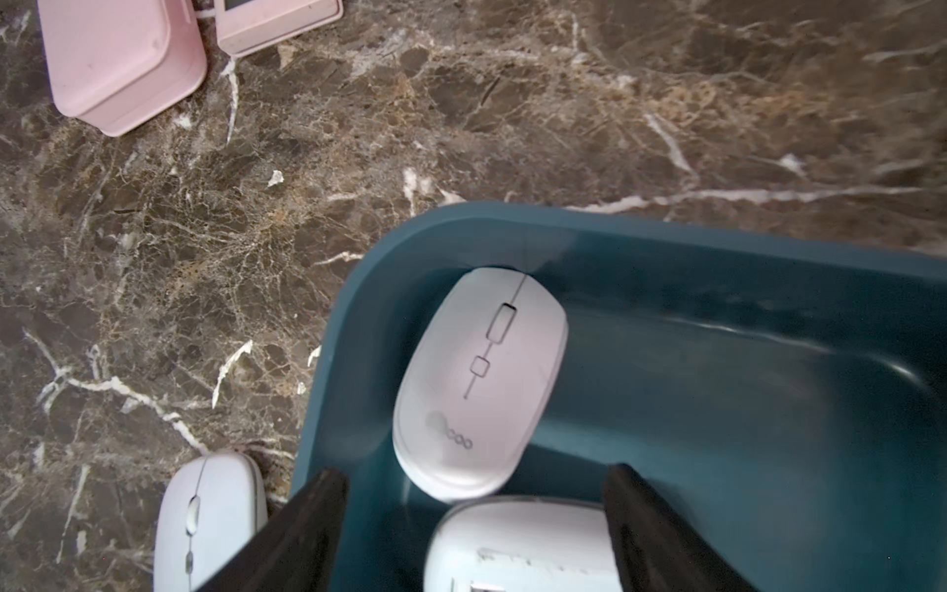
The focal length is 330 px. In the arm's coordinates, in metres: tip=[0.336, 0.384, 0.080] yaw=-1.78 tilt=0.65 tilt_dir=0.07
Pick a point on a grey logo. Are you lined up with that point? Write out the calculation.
Grey logo: at (437, 425)
Going straight down, the gripper lands at: (489, 452)
Offset right in the picture ~ -0.021 m
Offset up in the picture ~ 0.010 m
Picture right, in the arm's axes = (cos(yaw), sin(yaw)) = (cos(-1.78), sin(-1.78)) = (-0.208, -0.978)
Picture up, in the arm's axes = (-sin(yaw), cos(yaw)) = (0.978, -0.208)
Move = offset right * picture right + offset up * picture up = -0.021 * (-0.208, -0.978) + 0.010 * (0.978, -0.208) = (0.014, 0.018) m
Goal = tip + move = (0.336, 0.384) + (0.014, 0.018) = (0.350, 0.402) m
Length of the move = sqrt(0.014**2 + 0.018**2) = 0.023 m
Lined up (within 0.02 m)? 0.023 >= 0.02, so no
